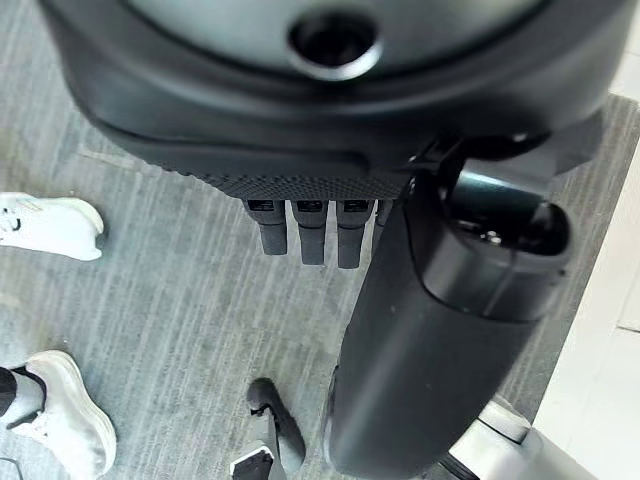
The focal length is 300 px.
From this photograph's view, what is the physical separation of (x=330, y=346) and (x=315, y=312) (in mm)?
74

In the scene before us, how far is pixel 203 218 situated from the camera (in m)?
0.601

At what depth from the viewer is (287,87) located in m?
0.049

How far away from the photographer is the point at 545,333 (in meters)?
0.591

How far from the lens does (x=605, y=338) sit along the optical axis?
0.468 m

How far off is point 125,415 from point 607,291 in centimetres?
93.1

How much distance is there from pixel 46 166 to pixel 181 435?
0.611 m

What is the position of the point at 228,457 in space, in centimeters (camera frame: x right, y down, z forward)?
(-21.6, 42.5, 61.8)

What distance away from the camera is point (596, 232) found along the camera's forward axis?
0.554m

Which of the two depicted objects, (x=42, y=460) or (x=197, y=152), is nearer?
(x=197, y=152)

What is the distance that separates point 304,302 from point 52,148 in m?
0.594

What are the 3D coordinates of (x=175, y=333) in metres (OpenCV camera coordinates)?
(-0.320, 0.168, 0.611)

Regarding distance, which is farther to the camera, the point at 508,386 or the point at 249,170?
the point at 508,386

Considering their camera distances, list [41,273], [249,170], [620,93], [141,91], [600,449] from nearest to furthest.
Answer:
[141,91] < [249,170] < [600,449] < [620,93] < [41,273]

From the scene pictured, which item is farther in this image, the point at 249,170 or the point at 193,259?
the point at 193,259

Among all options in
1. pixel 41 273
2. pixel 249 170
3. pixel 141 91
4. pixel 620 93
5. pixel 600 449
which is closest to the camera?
pixel 141 91

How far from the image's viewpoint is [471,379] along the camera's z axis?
68 millimetres

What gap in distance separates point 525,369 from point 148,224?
804 mm

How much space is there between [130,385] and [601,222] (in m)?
0.967

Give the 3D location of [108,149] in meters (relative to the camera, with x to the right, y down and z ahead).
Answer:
(-0.448, -0.201, 0.600)

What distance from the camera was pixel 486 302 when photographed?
0.059 metres

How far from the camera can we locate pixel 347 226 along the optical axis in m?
0.135

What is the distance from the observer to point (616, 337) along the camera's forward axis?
449mm
